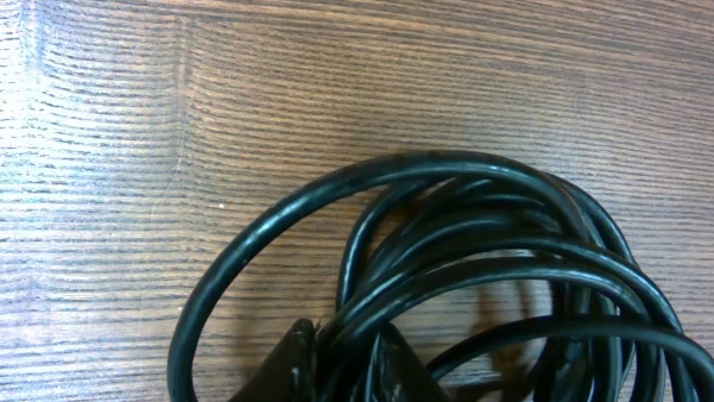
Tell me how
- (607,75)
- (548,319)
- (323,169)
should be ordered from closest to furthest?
(548,319) < (323,169) < (607,75)

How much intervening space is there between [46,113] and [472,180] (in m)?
0.118

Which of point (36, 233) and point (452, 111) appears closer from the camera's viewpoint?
point (36, 233)

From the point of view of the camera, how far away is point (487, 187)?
113mm

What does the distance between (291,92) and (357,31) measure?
28mm

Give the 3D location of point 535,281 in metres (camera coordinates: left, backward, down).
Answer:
(-0.066, -0.143, 0.030)

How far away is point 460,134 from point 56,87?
0.119 m

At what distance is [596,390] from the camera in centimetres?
11.8

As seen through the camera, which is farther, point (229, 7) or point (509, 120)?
point (509, 120)

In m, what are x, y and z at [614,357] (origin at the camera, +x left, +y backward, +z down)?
(-0.076, -0.113, 0.046)

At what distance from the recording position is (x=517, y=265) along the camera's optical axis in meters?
0.088

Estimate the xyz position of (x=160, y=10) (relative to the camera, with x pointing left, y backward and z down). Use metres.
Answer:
(0.054, -0.105, -0.053)

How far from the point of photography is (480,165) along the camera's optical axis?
10.3 cm

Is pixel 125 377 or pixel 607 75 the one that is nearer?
pixel 125 377

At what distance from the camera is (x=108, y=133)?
0.343ft

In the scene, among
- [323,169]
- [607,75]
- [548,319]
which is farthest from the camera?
[607,75]

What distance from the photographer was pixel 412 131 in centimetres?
12.6

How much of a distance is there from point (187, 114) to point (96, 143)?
2.5cm

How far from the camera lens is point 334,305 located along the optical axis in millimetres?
124

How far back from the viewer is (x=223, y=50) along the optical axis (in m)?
0.110

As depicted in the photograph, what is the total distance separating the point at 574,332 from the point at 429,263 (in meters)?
0.040

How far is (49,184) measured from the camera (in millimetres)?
102

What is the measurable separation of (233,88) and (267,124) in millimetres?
14
